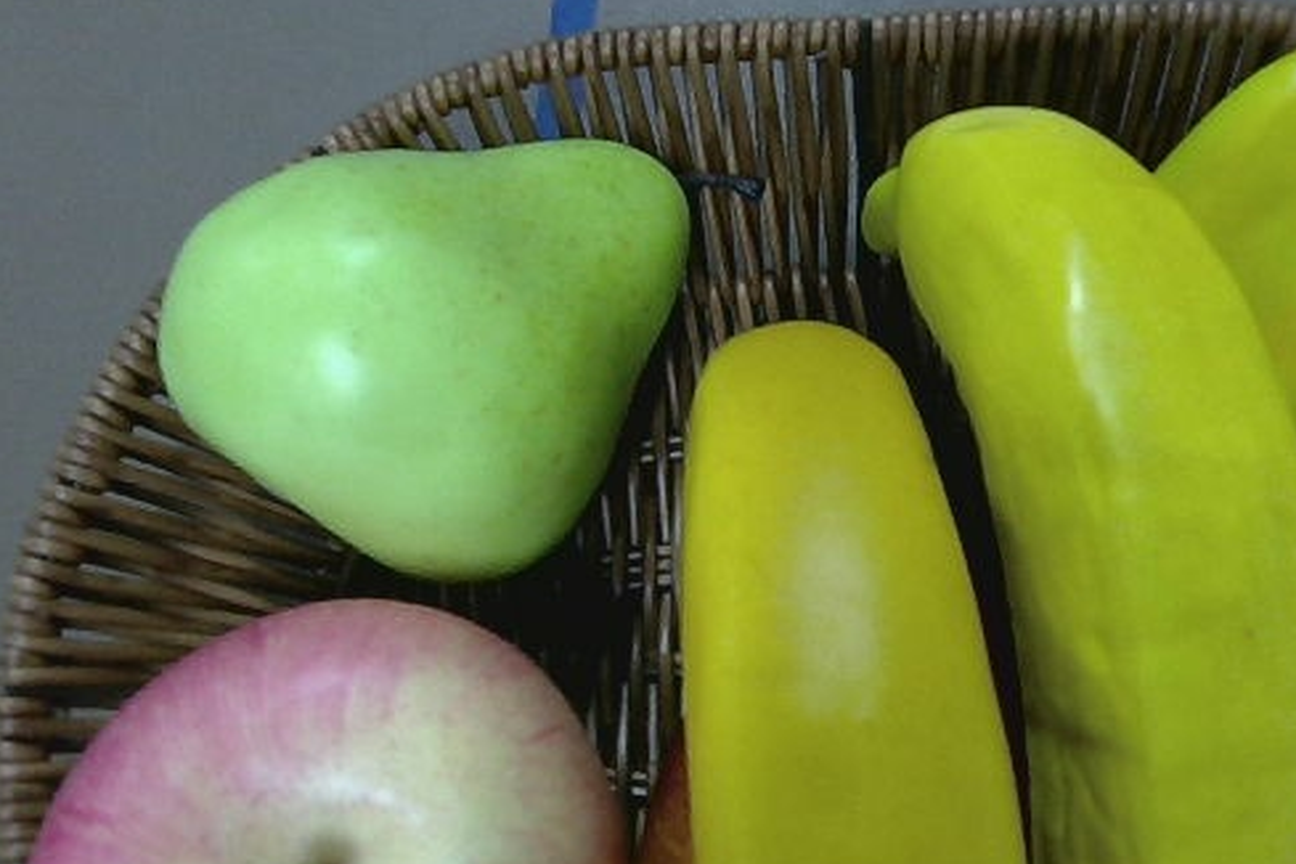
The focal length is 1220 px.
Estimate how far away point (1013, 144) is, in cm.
17.3
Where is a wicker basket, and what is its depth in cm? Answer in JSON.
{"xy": [155, 547], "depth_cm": 22.3}
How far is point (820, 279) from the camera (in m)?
0.250
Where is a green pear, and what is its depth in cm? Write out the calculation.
Location: (409, 335)
Edges: (194, 227), (626, 404)
Span in pixels = sqrt((626 - 194)**2 + (404 - 227)**2) = 467 px
Actual span ~ 7.2 cm
Distance from the camera = focal length * actual span / span in pixels = 1220 * 7.2 / 467 = 18.8 cm
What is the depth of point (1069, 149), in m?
0.171
